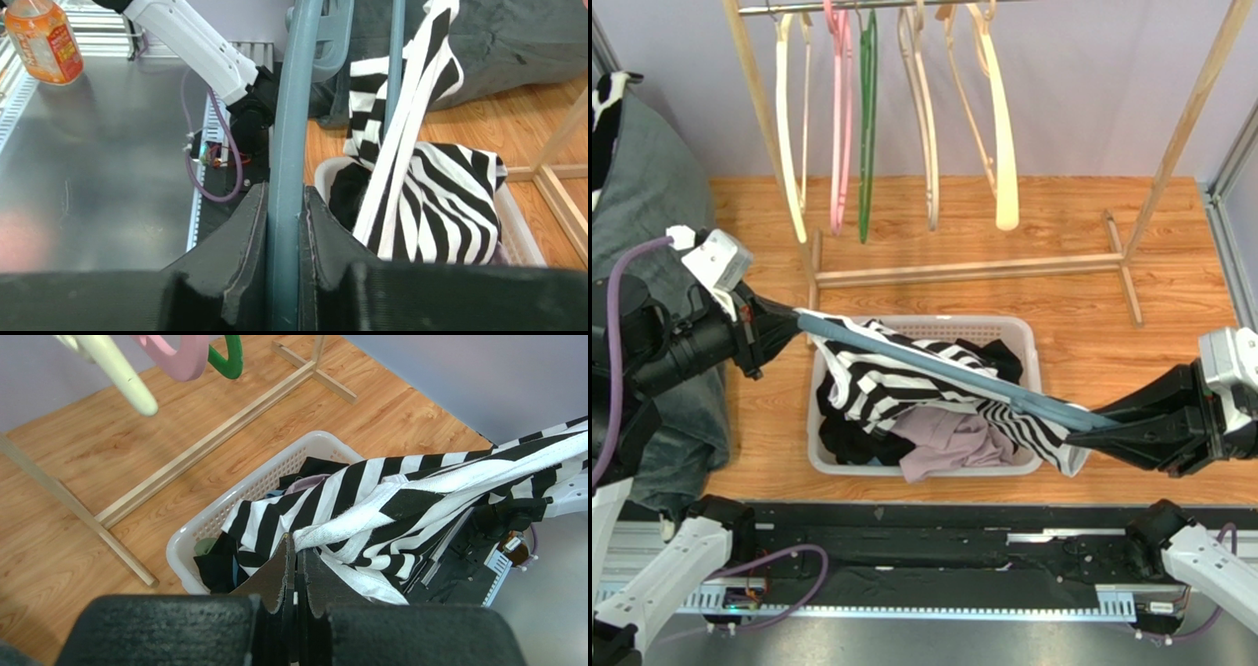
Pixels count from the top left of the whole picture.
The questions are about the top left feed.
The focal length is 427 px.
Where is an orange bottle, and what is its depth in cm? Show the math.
Position in the image: (44, 42)
Endpoints: (13, 44), (66, 16)
Size in pixels = √((66 - 13)² + (44 - 16)²) = 60 px
Real size ≈ 10.5 cm
Depth = focal length · real size / size in pixels = 427 · 10.5 / 60 = 74.7 cm
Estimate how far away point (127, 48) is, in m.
0.922
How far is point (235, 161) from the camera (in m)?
0.717
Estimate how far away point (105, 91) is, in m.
0.834
